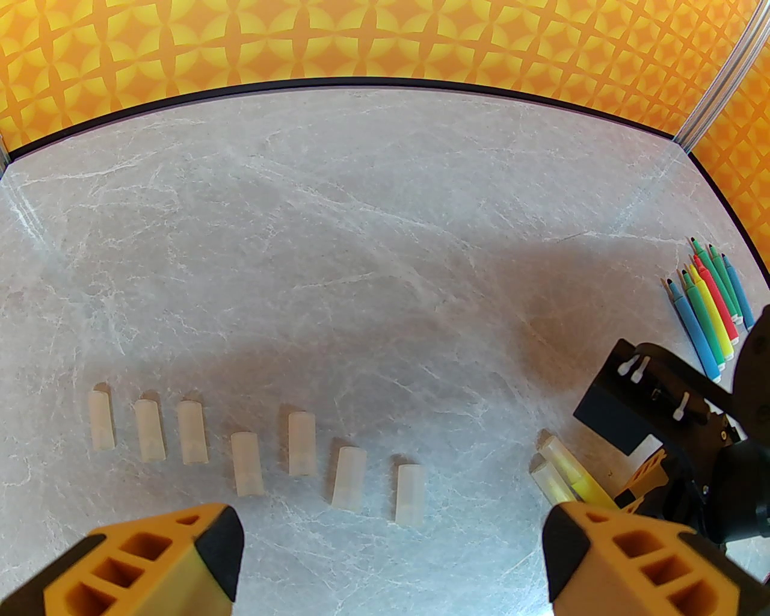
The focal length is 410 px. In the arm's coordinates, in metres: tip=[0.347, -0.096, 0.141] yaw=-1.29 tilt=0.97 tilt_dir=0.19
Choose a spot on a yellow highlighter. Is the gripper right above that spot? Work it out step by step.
Yellow highlighter: at (723, 338)
Going straight down, the gripper lands at: (330, 517)
Error right in the picture: about 0.409 m
Error up in the picture: about 0.126 m
Picture right, in the arm's axes = (cos(yaw), sin(yaw)) = (cos(-1.29), sin(-1.29)) = (0.277, -0.961)
Picture up, in the arm's axes = (-sin(yaw), cos(yaw)) = (0.961, 0.277)
Move = error right * picture right + error up * picture up = 0.409 * (0.277, -0.961) + 0.126 * (0.961, 0.277) = (0.234, -0.358) m
Target = tip + move = (0.347, -0.096) + (0.234, -0.358) = (0.581, -0.454) m
Length of the move = sqrt(0.234^2 + (-0.358)^2) = 0.428 m
Lined up (within 0.02 m)? 0.428 >= 0.02, so no
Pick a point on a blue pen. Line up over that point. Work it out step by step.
Blue pen: at (688, 317)
Going straight down, the gripper lands at: (330, 517)
Error right in the picture: about 0.344 m
Error up in the picture: about 0.147 m
Picture right, in the arm's axes = (cos(yaw), sin(yaw)) = (cos(-1.29), sin(-1.29)) = (0.277, -0.961)
Picture up, in the arm's axes = (-sin(yaw), cos(yaw)) = (0.961, 0.277)
Move = error right * picture right + error up * picture up = 0.344 * (0.277, -0.961) + 0.147 * (0.961, 0.277) = (0.237, -0.290) m
Target = tip + move = (0.347, -0.096) + (0.237, -0.290) = (0.584, -0.386) m
Length of the move = sqrt(0.237^2 + (-0.290)^2) = 0.375 m
Lined up before the move (within 0.02 m)? 0.375 >= 0.02, so no
